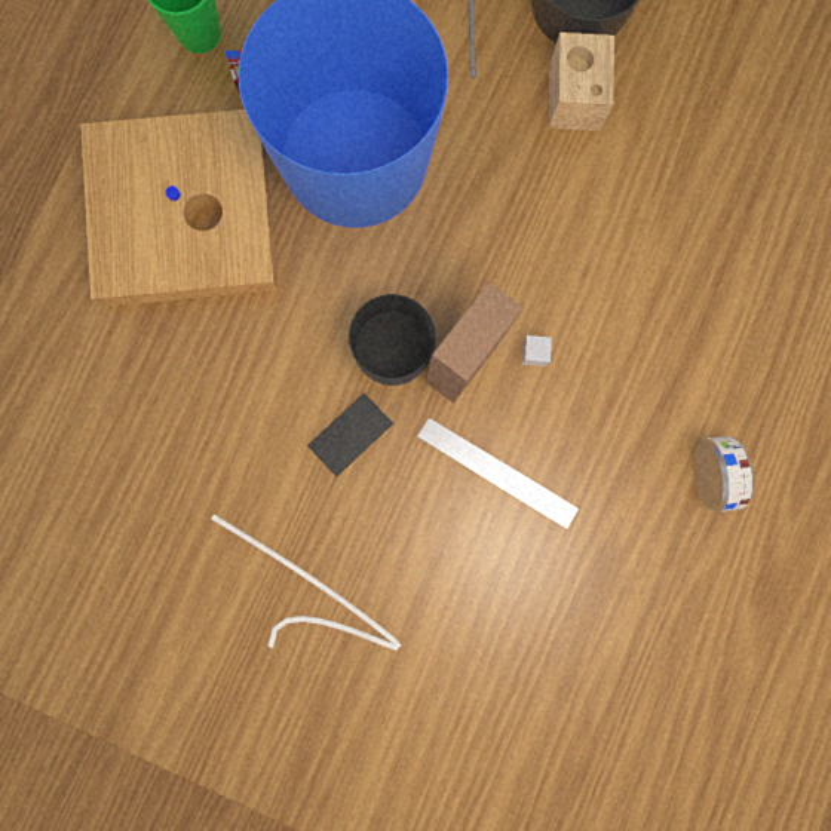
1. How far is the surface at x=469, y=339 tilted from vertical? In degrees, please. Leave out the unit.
90
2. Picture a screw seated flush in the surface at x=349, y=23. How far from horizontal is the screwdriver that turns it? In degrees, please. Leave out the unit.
5
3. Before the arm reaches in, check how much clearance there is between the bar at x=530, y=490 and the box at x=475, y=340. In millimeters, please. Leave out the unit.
31
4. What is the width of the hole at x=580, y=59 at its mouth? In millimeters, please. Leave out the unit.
33
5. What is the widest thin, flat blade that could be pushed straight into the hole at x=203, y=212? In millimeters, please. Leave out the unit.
47
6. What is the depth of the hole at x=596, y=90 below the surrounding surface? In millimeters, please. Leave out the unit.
11
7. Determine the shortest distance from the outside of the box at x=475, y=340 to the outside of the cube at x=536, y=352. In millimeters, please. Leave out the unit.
30
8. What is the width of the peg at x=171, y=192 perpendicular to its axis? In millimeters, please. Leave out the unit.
16
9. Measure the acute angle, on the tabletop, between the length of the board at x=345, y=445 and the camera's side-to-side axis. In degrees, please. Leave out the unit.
44
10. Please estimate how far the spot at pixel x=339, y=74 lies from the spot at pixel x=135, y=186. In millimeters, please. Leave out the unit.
282
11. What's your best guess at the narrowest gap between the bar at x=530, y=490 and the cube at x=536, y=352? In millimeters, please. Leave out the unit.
117
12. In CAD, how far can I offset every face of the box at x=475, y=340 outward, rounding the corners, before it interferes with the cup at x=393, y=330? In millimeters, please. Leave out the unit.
8
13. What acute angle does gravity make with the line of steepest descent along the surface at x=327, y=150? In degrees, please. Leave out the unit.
90
